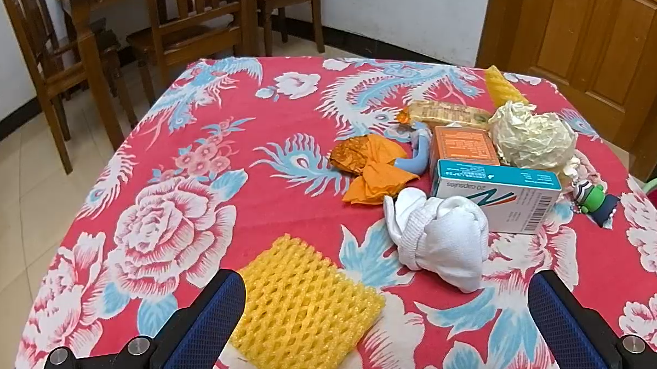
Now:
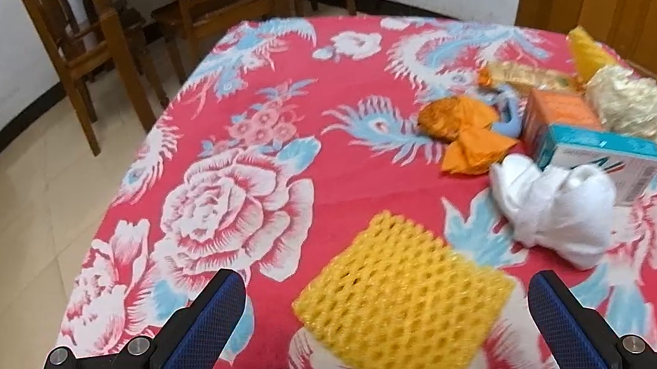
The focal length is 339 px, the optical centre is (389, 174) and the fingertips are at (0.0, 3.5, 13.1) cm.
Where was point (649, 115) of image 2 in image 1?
[548, 148]
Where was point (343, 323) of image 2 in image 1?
[239, 322]
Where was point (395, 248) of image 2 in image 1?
[288, 265]
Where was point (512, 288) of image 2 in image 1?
[382, 304]
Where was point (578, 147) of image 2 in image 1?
[462, 180]
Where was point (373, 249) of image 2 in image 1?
[270, 264]
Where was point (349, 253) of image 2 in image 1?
[250, 267]
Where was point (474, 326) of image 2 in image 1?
[343, 332]
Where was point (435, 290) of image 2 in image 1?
[316, 301]
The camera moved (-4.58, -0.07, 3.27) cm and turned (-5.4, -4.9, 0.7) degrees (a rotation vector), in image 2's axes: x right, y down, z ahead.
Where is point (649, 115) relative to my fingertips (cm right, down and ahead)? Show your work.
Match in image 1: (548, 148)
Lens distortion: too large to triangulate
Depth by eye ≈ 18.1 cm
Right of the camera ≈ 18.0 cm
Down from the camera ≈ -4.1 cm
From the fingertips = (right, down, depth) − fingertips = (18.0, -4.1, 18.1) − (0.0, 3.5, 13.1) = (18.0, -7.6, 5.0) cm
Would the fingertips close on that exact spot? no
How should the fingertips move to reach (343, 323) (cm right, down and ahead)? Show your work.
Match in image 1: (239, 322)
Lens distortion: too large to triangulate
Depth by eye ≈ 13.8 cm
Right of the camera ≈ -2.0 cm
Down from the camera ≈ 6.6 cm
From the fingertips = (right, down, depth) − fingertips = (-2.0, 6.6, 13.8) − (0.0, 3.5, 13.1) = (-2.0, 3.1, 0.7) cm
Would the fingertips close on that exact spot? no
